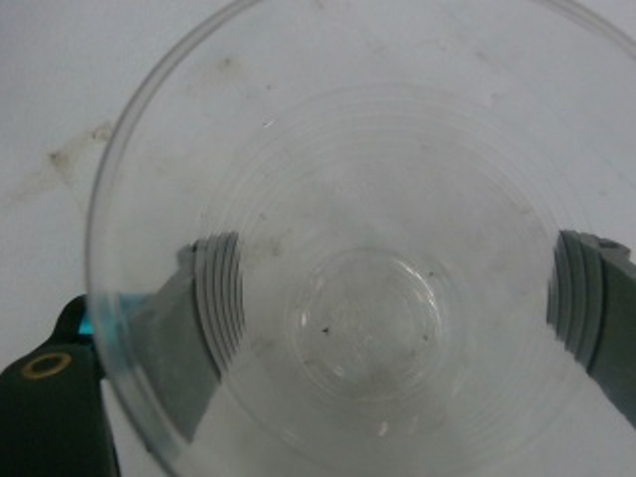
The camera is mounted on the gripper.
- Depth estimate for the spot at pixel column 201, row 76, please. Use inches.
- 6.6 in
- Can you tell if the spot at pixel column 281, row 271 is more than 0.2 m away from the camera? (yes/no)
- no
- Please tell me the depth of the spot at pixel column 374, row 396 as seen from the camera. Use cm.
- 12.7 cm
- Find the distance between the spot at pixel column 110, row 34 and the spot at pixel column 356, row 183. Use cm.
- 11.6 cm
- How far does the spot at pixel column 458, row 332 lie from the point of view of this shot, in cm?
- 13.1 cm
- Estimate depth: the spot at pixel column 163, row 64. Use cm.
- 16.9 cm
